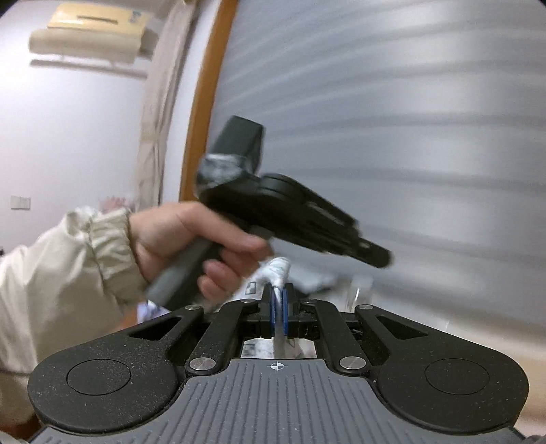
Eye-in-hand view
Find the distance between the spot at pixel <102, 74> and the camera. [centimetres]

110.4 cm

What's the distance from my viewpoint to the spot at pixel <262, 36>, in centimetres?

76.1 cm

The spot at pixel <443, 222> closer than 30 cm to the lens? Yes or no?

No

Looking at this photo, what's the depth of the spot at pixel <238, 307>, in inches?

3.7 in

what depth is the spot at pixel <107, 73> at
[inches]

44.0 in

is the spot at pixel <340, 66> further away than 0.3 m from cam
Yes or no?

Yes

